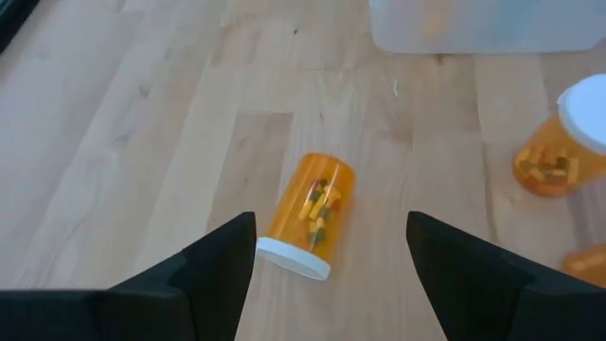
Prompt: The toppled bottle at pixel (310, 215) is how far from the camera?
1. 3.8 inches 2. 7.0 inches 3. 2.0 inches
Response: 2. 7.0 inches

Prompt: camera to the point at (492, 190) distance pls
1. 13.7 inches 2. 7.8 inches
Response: 2. 7.8 inches

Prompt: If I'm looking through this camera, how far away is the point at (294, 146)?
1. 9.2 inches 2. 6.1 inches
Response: 1. 9.2 inches

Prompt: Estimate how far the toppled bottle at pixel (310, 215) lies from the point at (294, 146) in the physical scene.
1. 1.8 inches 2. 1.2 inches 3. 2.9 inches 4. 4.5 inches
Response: 3. 2.9 inches

